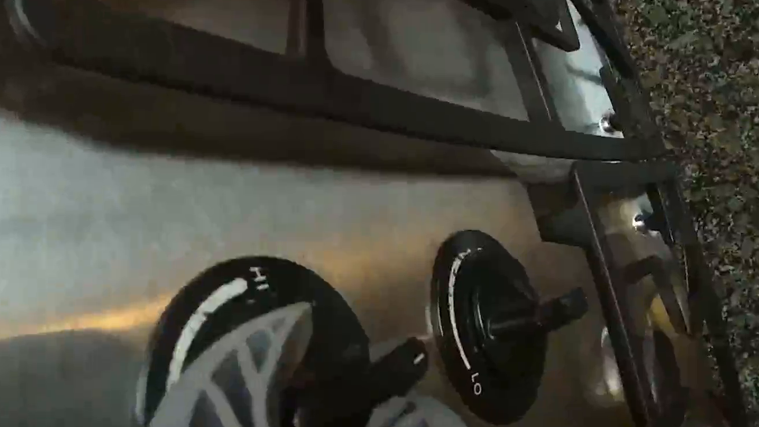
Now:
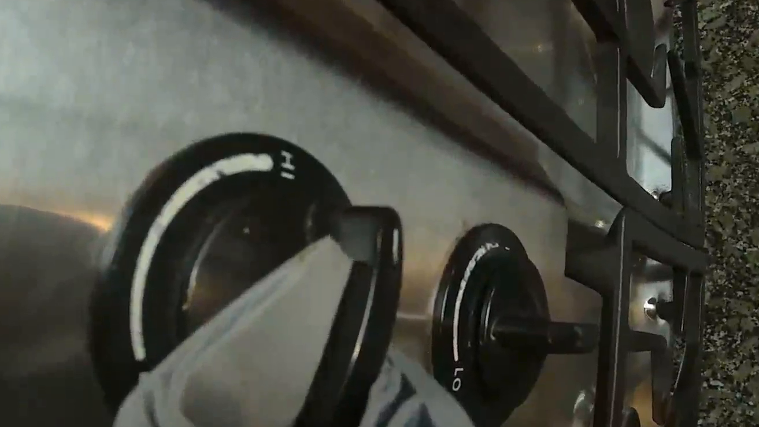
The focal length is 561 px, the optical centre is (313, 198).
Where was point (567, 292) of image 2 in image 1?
[549, 257]
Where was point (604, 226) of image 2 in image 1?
[563, 175]
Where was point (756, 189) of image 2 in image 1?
[696, 78]
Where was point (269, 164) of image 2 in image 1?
[244, 285]
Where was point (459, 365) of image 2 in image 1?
[473, 371]
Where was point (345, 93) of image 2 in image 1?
[287, 186]
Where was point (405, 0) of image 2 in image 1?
[307, 101]
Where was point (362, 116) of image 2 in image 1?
[309, 198]
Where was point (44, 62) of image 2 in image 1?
[29, 292]
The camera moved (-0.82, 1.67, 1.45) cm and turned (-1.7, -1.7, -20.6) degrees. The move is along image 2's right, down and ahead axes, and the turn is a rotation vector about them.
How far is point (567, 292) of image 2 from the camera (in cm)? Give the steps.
Match in image 1: (549, 257)
Lens distortion: small
With the camera's turn undone = (549, 257) rotated by (1.7, 1.7, 20.6) degrees = (534, 324)
Shift in x = 534 - 567 = -33 px
Pixels from centre = 534 - 313 = 221 px
Depth = (focal length * move right - pixels from centre * move ahead) / shift = (561 * (-0.82) - 221 * 1.45) / (-33) = (-460.02 - 320.45) / (-33) = -780.47 / (-33) = 23.7 cm
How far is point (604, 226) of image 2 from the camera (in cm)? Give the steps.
Match in image 1: (563, 175)
Lens distortion: too large to triangulate
Depth by eye ≈ 24.1 cm
